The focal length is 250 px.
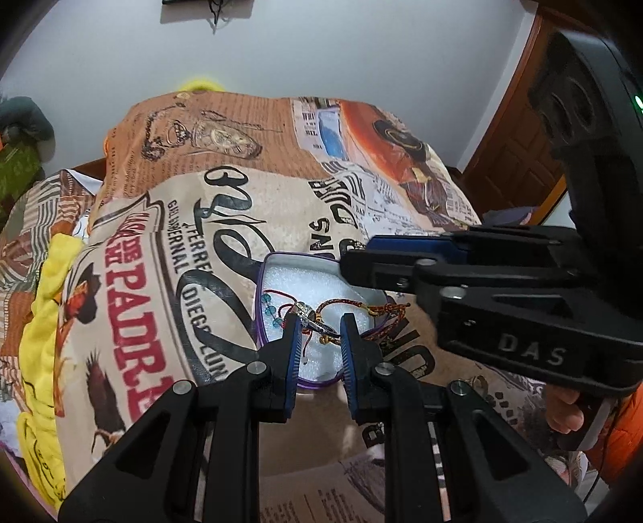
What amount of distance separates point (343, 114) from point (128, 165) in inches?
19.77

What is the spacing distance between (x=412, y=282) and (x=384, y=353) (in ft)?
0.347

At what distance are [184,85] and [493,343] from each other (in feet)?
4.295

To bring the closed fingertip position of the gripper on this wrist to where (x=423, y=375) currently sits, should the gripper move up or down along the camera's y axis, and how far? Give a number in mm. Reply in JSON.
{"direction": "down", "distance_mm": 47}

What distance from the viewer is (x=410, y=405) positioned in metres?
0.060

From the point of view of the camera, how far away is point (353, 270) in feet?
0.395

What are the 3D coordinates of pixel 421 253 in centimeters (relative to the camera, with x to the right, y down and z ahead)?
(4.3, -0.2, 10.1)

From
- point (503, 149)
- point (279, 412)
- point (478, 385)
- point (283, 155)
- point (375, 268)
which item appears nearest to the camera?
point (279, 412)

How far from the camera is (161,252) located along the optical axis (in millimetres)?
171

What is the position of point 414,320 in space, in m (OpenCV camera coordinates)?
(0.077, 0.051, 0.192)

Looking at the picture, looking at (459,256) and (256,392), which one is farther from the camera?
(459,256)

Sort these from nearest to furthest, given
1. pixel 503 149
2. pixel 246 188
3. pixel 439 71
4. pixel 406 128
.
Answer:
pixel 246 188
pixel 406 128
pixel 439 71
pixel 503 149

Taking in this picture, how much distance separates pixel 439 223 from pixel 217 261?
0.337 meters

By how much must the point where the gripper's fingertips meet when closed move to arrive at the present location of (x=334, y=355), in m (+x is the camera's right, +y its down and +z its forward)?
(0.008, 0.028, 0.022)

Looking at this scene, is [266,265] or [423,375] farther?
[266,265]

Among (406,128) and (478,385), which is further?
(406,128)

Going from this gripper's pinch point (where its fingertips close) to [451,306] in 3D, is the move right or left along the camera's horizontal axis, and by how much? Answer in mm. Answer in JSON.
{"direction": "right", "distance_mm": 36}

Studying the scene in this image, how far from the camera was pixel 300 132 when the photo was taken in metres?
0.515

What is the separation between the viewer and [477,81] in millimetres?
1199

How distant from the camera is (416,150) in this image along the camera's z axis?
54.9 centimetres

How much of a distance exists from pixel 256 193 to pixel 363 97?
1.295 m

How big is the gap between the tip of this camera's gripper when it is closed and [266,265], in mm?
71

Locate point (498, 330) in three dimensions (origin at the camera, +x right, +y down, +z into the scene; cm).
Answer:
(4.6, 1.9, 5.1)

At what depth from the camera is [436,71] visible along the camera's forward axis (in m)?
1.105

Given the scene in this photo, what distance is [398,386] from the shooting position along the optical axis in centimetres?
6.9

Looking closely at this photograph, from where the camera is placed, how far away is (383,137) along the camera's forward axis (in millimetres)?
539

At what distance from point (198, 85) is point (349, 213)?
3.685 ft
